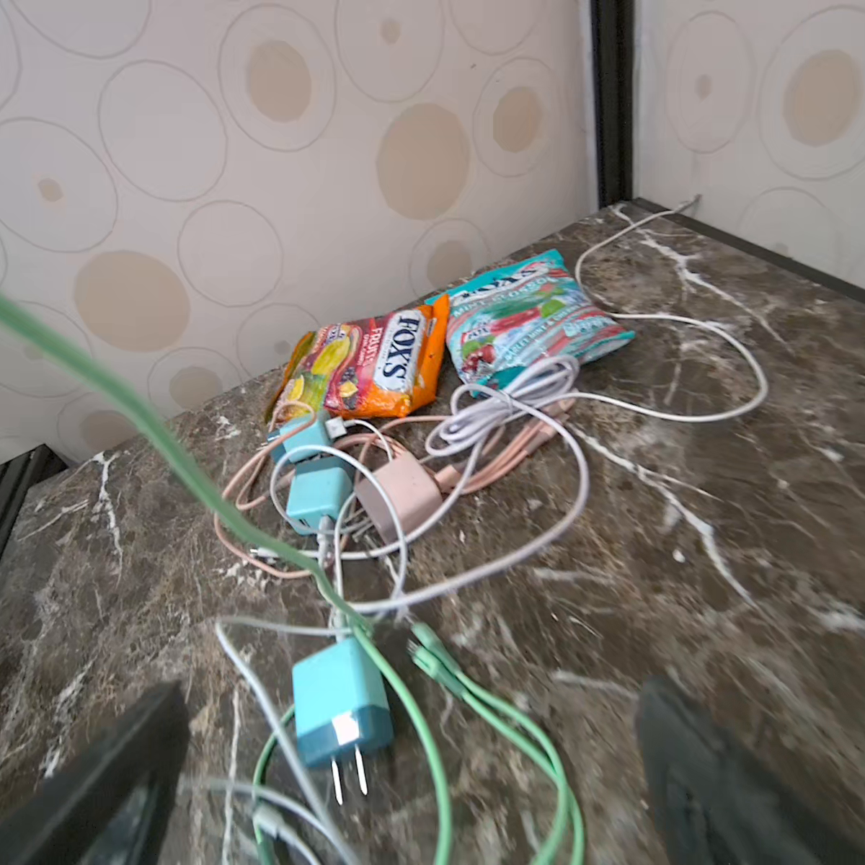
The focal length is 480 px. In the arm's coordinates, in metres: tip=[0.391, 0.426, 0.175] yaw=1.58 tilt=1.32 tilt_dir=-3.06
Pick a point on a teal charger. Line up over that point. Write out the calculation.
Teal charger: pixel (341, 703)
Going straight down, the gripper lands at: (515, 861)
Gap right in the picture ≈ -0.071 m
Gap up in the picture ≈ 0.055 m
Picture right, in the arm's axes = (cos(yaw), sin(yaw)) = (cos(1.58), sin(1.58)) = (-0.009, 1.000)
Picture up, in the arm's axes = (-sin(yaw), cos(yaw)) = (-1.000, -0.009)
Move = gap right · picture right + gap up · picture up = -0.071 · (-0.009, 1.000) + 0.055 · (-1.000, -0.009) = (-0.054, -0.071) m
Goal = tip + move = (0.391, 0.426) + (-0.054, -0.071) = (0.337, 0.355) m
Distance to move = √((-0.054)² + (-0.071)²) = 0.089 m
Lined up already (within 0.02 m)? 0.089 ≥ 0.02, so no
